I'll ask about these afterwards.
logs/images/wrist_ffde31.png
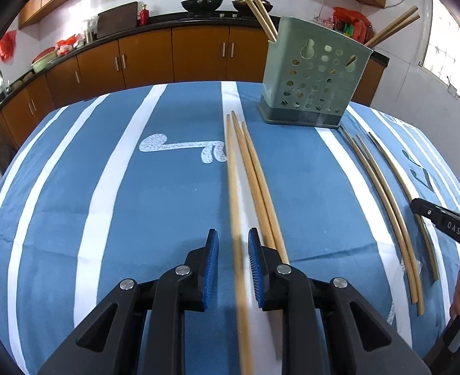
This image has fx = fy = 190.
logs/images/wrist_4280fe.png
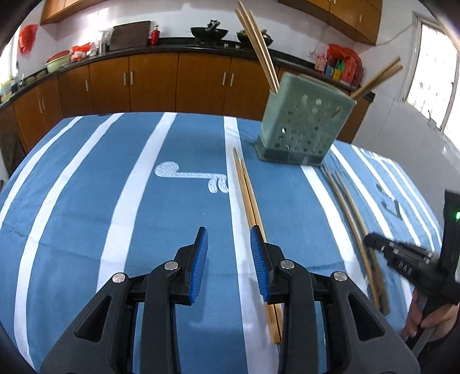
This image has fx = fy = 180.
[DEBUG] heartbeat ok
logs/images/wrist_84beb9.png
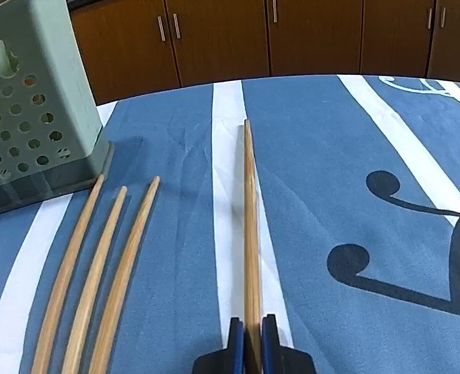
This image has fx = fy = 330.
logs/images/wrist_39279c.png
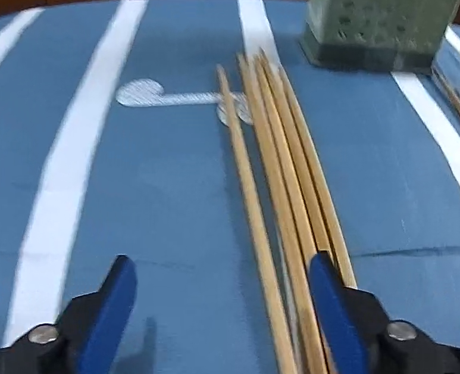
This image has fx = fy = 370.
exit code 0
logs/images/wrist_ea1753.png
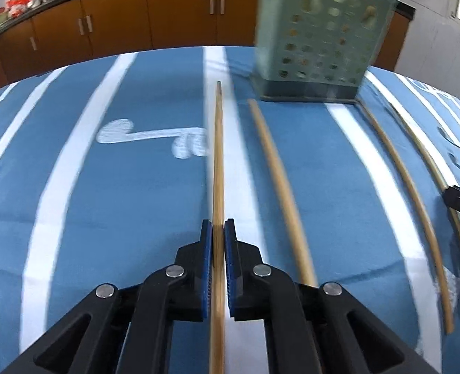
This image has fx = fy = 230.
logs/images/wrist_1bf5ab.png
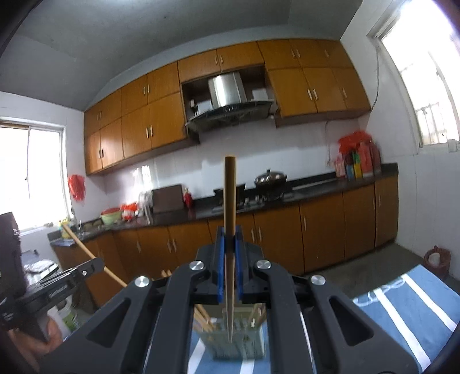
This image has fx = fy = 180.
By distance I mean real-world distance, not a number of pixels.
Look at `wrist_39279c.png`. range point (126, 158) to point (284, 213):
9.8 centimeters
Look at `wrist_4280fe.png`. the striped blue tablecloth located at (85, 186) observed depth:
18.0 centimeters
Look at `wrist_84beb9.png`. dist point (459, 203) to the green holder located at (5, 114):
29.4 centimeters
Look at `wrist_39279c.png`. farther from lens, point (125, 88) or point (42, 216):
Point (125, 88)
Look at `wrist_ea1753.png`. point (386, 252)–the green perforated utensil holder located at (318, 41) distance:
18.5 centimeters
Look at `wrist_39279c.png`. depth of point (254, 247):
17.9 centimeters
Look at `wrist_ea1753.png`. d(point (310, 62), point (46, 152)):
26.8 centimeters
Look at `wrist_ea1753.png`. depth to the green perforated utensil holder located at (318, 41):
16.6 centimeters
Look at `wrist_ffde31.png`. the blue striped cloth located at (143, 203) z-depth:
14.5 centimeters
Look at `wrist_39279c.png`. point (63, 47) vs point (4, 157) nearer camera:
Point (4, 157)
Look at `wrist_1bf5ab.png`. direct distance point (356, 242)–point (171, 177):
216.2 centimeters
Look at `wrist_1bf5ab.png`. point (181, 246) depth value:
149.2 centimeters
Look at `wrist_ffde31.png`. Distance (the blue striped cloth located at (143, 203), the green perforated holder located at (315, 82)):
23.3 centimeters
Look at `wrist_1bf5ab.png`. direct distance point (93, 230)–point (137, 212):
65.6 centimeters
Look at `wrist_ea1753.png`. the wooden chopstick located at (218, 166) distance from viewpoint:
15.8 centimeters
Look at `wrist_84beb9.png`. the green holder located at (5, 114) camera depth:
17.4 centimeters
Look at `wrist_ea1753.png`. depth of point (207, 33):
108.8 centimeters
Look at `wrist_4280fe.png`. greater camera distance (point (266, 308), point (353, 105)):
Point (353, 105)
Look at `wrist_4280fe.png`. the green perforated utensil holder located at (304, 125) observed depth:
24.0 centimeters
